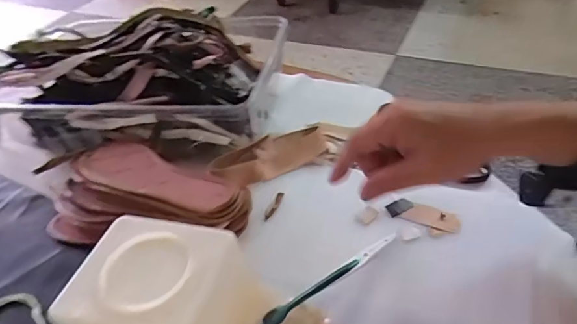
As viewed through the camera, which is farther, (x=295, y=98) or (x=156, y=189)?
(x=295, y=98)

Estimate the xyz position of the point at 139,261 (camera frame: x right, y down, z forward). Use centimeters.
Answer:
(-11.4, 7.7, 34.5)

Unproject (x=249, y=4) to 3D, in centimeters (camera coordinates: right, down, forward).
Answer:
(-21.7, -88.0, 247.4)

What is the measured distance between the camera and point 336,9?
94.77 inches

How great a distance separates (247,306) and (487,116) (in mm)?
250

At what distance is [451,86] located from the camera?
1793 millimetres

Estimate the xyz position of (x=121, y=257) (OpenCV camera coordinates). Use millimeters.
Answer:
(-129, 74, 350)

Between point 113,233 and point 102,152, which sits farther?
point 102,152

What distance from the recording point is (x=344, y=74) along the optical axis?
7.175ft

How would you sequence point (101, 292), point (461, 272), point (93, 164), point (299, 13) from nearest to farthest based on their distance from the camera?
1. point (101, 292)
2. point (461, 272)
3. point (93, 164)
4. point (299, 13)

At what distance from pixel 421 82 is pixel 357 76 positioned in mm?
422

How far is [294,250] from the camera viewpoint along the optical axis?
1.979ft

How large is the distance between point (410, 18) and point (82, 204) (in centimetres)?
220.1

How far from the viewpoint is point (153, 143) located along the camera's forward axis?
24.02 inches

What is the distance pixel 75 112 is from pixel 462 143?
1.515 feet

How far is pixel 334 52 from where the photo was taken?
2.13 meters

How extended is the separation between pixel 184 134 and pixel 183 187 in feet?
0.41

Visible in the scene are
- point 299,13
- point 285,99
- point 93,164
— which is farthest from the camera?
point 299,13

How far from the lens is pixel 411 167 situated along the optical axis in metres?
0.36

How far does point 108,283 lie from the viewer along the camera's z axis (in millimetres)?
334

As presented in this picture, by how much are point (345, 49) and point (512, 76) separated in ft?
2.52

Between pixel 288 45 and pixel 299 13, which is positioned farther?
pixel 299 13

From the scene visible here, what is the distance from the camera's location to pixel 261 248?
60.1cm
